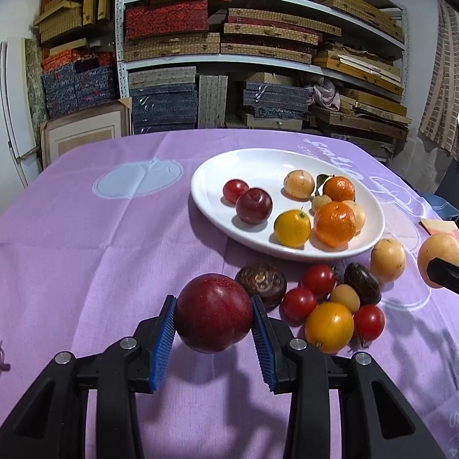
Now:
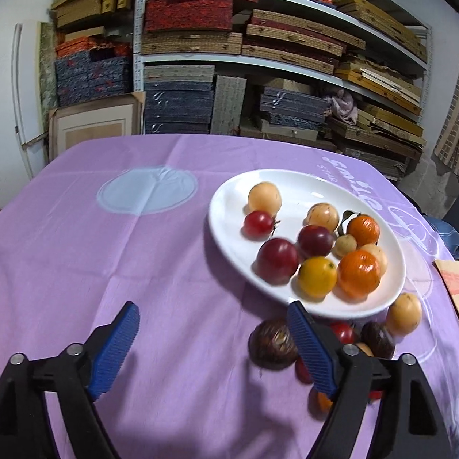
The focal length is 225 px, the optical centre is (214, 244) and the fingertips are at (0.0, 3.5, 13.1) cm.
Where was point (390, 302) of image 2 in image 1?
[369, 246]
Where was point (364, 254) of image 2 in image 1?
[336, 204]
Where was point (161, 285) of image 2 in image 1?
[151, 248]
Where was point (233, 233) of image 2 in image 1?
[215, 200]
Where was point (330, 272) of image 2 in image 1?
[302, 220]
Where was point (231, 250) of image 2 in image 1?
[213, 212]
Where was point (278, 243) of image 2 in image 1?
[253, 194]
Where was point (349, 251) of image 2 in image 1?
[324, 205]
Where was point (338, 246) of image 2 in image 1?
[314, 205]
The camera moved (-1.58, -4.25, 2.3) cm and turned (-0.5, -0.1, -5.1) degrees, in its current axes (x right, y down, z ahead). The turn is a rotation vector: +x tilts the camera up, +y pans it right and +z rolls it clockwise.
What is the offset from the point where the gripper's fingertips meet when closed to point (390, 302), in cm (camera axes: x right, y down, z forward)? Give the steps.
In image 1: (369, 246)
Lens distortion: too large to triangulate
Depth by eye ≈ 16.1 cm
Right of the camera ≈ 16.8 cm
Down from the camera ≈ 5.6 cm
From the fingertips = (right, down, depth) - fingertips = (16.8, 5.6, 16.1) - (0.0, 3.5, 13.1) = (16.8, 2.1, 3.0) cm
Is that point where the fingertips would close? no
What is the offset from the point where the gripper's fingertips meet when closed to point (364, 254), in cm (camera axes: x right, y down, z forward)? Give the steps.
In image 1: (336, 204)
Lens distortion: too large to triangulate
Depth by eye ≈ 18.6 cm
Right of the camera ≈ 14.8 cm
Down from the camera ≈ 1.0 cm
From the fingertips = (right, down, depth) - fingertips = (14.8, 1.0, 18.6) - (0.0, 3.5, 13.1) = (14.8, -2.5, 5.5) cm
Is that point where the fingertips would close? no
